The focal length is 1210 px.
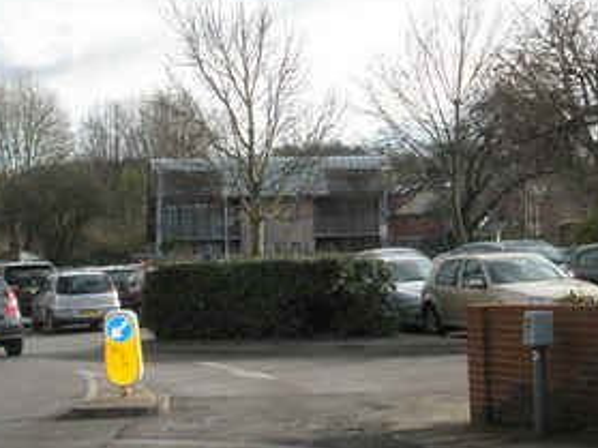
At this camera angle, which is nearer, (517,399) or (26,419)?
(517,399)

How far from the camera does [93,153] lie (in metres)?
77.7

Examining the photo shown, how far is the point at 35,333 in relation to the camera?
33.3m

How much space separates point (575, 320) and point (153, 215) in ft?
202

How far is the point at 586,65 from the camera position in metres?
15.7

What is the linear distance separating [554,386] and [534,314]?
81cm

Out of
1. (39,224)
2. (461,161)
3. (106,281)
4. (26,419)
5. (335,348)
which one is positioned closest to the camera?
(26,419)

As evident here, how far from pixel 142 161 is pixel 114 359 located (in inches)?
2207

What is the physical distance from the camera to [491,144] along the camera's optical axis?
32.4 m

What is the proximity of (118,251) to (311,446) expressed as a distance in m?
52.9

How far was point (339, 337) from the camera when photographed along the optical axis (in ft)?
76.3

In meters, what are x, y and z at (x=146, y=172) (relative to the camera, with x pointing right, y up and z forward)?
(-8.28, 2.85, 68.19)

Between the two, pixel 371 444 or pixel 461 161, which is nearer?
pixel 371 444

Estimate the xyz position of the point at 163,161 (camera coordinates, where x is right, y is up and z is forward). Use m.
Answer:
(-5.62, 2.63, 52.08)

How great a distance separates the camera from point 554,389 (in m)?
11.3

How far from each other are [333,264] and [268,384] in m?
6.57

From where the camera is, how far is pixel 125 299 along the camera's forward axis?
1484 inches

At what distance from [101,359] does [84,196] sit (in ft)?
128

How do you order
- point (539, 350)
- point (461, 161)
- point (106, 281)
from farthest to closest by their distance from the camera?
point (461, 161) → point (106, 281) → point (539, 350)

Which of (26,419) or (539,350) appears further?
(26,419)

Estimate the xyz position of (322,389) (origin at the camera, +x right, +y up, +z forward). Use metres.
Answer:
(0.32, -2.19, 16.25)

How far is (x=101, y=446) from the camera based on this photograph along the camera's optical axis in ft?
40.1

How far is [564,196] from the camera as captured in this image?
51.2 meters
